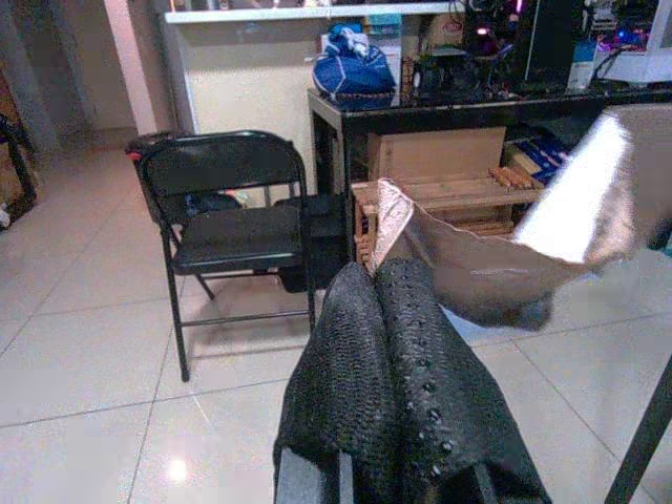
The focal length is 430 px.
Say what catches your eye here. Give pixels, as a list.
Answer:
- scrap [504, 253]

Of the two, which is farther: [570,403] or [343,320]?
[570,403]

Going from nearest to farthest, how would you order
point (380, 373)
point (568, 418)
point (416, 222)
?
point (380, 373) → point (416, 222) → point (568, 418)

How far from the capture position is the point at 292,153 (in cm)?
102.4

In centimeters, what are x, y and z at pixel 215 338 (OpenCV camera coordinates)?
(-39.8, 27.9, 137.4)

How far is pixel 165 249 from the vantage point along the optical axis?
3.688 feet

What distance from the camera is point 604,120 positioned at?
0.478 feet

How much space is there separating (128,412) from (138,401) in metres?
0.036

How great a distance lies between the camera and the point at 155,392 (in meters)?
1.193

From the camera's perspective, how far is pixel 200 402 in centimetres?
115.3

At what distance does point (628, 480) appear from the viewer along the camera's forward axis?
71.4cm

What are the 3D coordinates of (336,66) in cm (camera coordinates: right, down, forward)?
(-0.9, -66.4, 152.0)

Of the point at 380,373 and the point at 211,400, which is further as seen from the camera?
the point at 211,400

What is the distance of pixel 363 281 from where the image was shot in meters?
0.085

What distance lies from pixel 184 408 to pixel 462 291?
1189 millimetres

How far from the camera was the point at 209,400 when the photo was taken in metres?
1.158

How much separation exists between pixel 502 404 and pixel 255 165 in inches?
41.25

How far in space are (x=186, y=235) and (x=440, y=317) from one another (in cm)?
129.1
